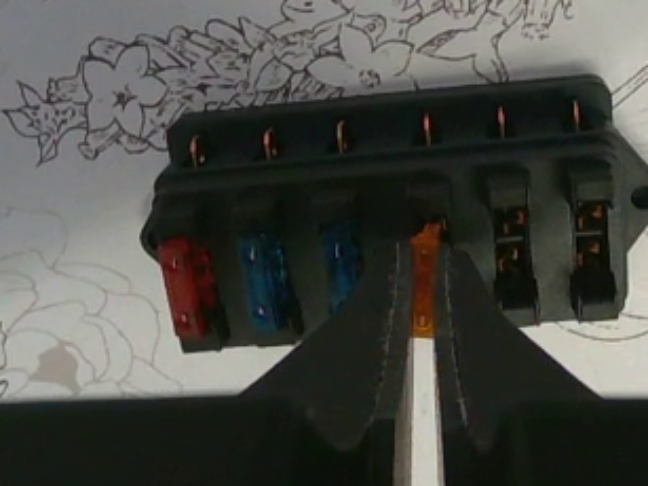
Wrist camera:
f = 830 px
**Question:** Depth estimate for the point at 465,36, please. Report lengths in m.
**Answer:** 0.170

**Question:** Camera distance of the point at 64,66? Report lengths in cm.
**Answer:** 18.5

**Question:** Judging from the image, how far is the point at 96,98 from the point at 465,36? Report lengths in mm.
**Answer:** 82

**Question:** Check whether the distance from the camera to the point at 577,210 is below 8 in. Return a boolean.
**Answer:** true

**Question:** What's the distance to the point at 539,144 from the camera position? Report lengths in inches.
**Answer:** 6.2

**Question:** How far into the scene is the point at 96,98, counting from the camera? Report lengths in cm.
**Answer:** 18.7

